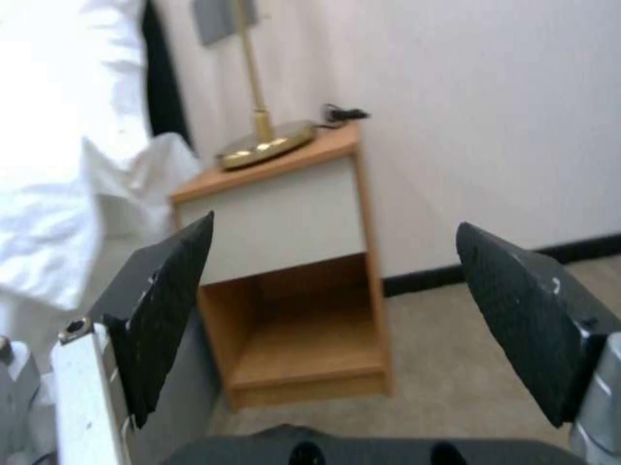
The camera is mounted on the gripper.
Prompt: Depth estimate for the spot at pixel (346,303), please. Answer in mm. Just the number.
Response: 919

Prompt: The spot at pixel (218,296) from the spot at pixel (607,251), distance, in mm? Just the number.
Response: 1050

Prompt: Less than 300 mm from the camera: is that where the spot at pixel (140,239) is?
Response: nope

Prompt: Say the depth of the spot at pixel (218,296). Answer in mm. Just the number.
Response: 771

